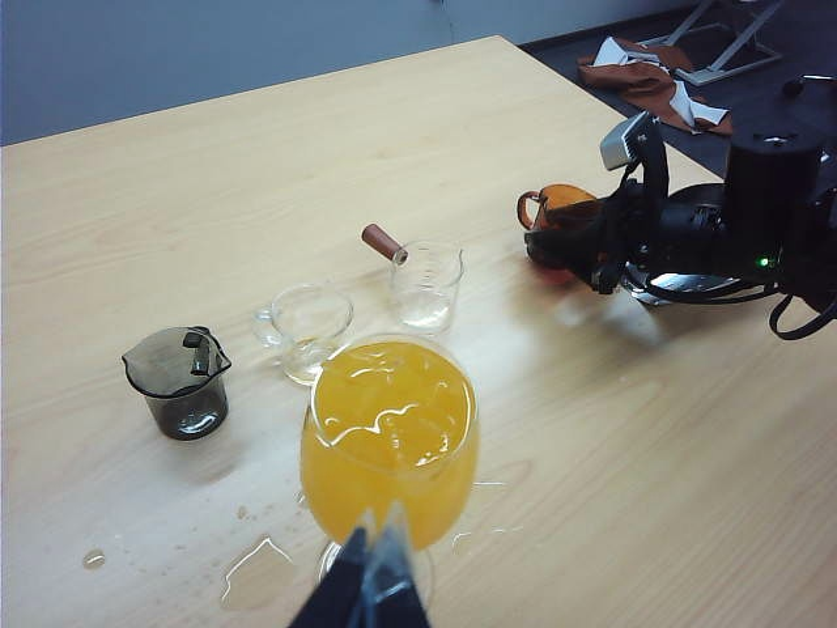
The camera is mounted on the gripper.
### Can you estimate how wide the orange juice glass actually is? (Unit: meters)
0.068 m

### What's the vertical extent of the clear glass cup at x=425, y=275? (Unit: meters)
0.033 m

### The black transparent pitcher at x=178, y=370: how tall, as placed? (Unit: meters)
0.063 m

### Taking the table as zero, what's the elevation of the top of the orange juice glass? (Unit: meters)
0.203 m

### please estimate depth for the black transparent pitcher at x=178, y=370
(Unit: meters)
0.432 m

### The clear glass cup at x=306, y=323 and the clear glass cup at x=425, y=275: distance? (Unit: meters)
0.124 m

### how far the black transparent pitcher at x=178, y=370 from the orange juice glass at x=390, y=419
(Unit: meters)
0.272 m

